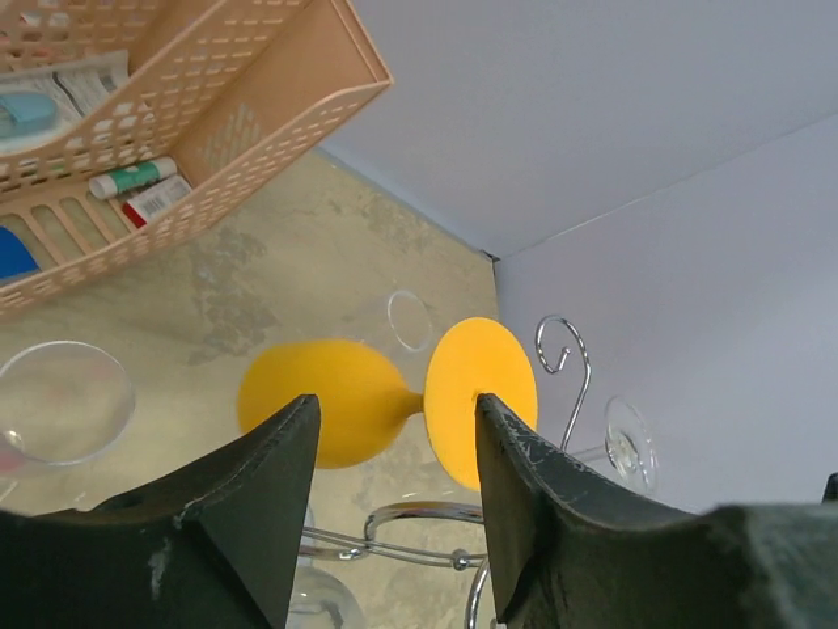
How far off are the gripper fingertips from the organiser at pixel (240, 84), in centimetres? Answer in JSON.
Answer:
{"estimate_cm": 39.0}
